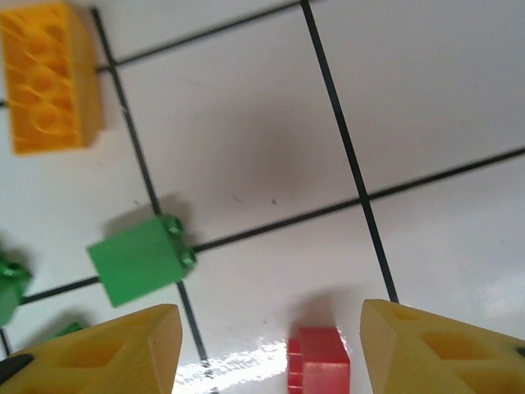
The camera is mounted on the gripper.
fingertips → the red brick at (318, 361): 2.2 in
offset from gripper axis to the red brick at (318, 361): right 0.8 in, down 1.8 in
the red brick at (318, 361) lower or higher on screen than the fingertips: lower
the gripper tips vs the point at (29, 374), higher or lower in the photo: higher
